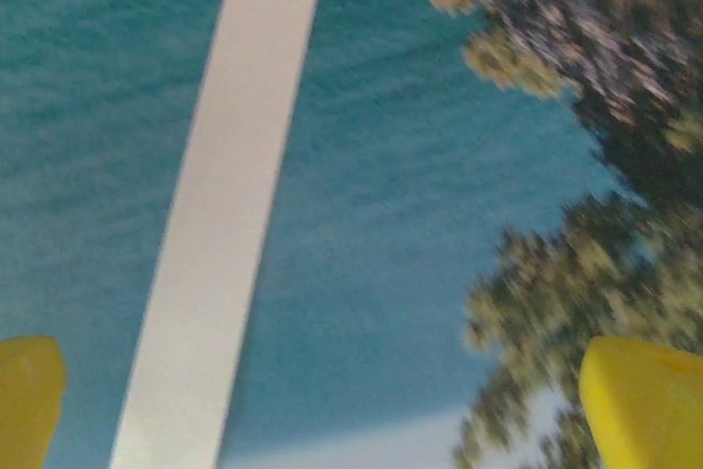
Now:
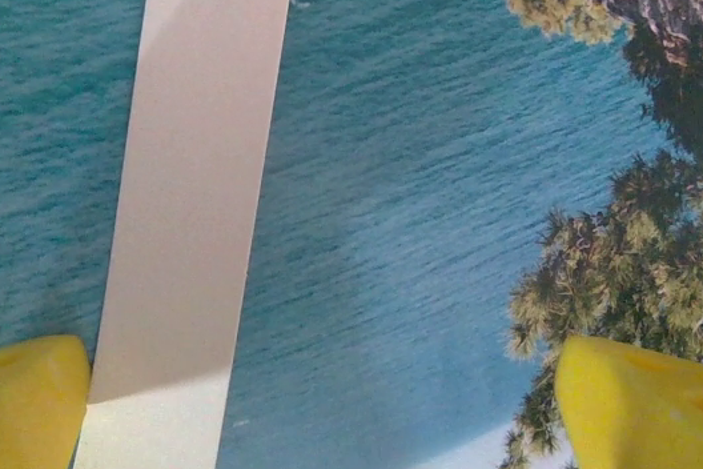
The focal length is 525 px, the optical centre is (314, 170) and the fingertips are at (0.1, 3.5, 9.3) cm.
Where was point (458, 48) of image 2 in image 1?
[423, 90]
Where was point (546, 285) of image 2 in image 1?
[500, 291]
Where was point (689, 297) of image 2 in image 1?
[646, 327]
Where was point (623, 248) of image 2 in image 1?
[576, 270]
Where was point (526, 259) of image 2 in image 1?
[481, 264]
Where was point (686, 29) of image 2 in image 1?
[631, 94]
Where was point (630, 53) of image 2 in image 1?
[578, 108]
